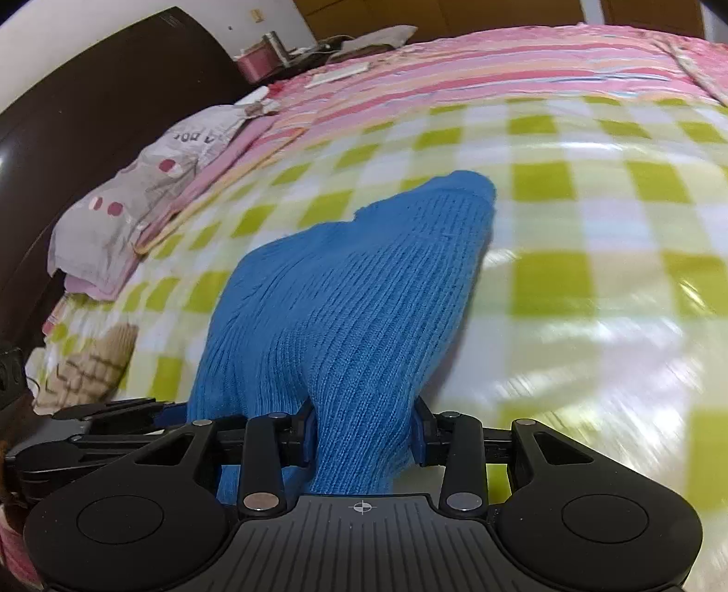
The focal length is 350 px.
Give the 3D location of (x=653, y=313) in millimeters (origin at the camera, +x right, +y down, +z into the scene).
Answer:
(172, 7, 153)

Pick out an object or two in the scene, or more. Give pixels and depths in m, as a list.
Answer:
- pillow (131,204): 0.568 m

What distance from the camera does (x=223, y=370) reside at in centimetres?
16.8

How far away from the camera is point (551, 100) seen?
0.36 m

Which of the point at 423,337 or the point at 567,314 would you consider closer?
the point at 423,337

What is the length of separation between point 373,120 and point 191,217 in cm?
37.2

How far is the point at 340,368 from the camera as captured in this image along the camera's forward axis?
128mm

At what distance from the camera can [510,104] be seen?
15.04 inches

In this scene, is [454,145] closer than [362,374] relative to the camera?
No

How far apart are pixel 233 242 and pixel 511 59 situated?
627 mm

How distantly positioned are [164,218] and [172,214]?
0.078ft

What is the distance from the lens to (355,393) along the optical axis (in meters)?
0.12

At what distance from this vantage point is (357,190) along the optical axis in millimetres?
368

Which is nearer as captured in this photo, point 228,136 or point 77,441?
point 77,441

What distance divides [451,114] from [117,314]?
592mm

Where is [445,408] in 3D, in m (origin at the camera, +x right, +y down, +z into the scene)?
(0.044, 0.060, 0.177)

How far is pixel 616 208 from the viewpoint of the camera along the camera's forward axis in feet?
0.69

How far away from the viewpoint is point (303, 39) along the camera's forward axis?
178.6cm
